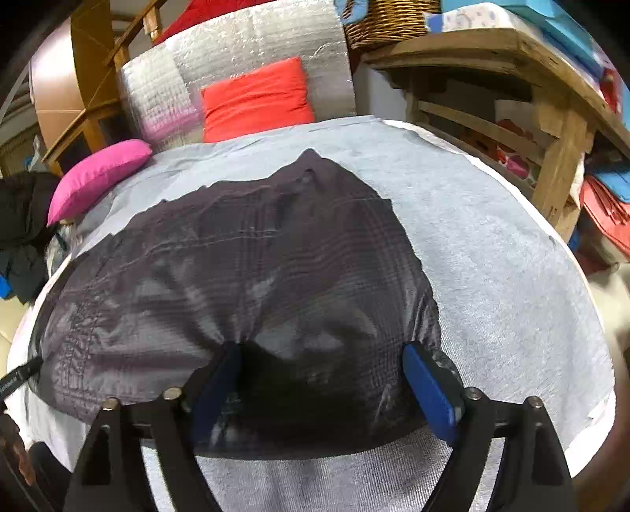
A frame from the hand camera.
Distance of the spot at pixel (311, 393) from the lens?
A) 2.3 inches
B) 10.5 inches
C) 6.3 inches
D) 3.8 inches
D) 3.8 inches
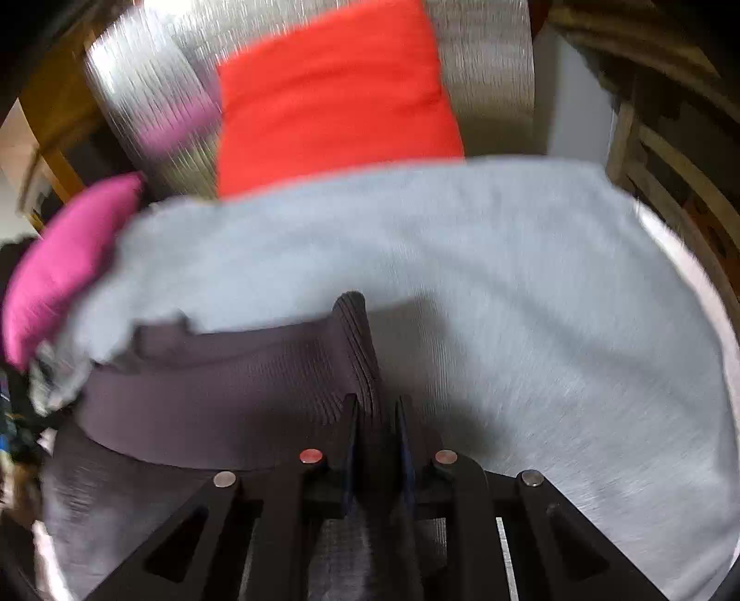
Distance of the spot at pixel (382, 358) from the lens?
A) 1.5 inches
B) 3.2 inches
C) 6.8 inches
C) 6.8 inches
